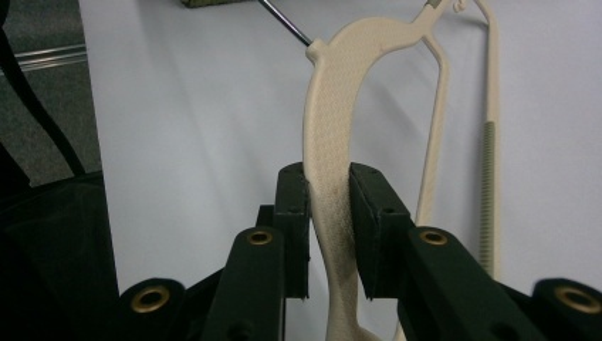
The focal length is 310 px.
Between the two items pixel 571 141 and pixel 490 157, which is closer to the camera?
pixel 490 157

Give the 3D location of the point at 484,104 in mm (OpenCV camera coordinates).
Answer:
(126, -45, 209)

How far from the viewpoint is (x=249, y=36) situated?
221 mm

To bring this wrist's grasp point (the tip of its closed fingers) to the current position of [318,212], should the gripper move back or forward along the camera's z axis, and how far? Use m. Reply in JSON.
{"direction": "back", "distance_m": 0.025}

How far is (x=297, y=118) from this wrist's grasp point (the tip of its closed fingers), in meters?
0.082

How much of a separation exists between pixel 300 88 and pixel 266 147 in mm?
51

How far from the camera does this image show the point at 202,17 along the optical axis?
0.226 metres

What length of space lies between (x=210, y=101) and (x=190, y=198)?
0.064 metres

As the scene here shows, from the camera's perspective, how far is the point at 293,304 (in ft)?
0.428

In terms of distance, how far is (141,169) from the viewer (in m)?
0.157

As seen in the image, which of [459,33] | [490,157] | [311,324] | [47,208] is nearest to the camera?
[311,324]

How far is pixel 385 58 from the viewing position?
0.223m

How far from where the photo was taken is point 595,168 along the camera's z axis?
190 millimetres

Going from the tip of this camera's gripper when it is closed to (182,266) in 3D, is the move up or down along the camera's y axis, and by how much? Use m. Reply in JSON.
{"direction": "down", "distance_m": 0.035}

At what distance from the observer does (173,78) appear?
0.192m

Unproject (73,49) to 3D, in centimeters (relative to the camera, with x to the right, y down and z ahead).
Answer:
(-82.4, -44.0, 111.0)

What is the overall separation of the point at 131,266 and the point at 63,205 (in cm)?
21.1

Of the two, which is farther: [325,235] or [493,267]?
[493,267]

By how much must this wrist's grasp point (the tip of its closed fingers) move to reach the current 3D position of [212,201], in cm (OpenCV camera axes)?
(-5.2, 0.9, 4.0)

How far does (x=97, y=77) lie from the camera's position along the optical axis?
0.187 meters

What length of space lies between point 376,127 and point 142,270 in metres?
0.145

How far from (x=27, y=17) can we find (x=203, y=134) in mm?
1495

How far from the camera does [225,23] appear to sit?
0.226 m

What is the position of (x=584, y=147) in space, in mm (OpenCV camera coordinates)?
(184, -15, 198)

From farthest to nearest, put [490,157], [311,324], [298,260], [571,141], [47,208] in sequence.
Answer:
[47,208], [571,141], [490,157], [311,324], [298,260]

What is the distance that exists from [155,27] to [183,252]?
16.5 cm

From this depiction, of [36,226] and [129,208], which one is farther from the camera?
[36,226]
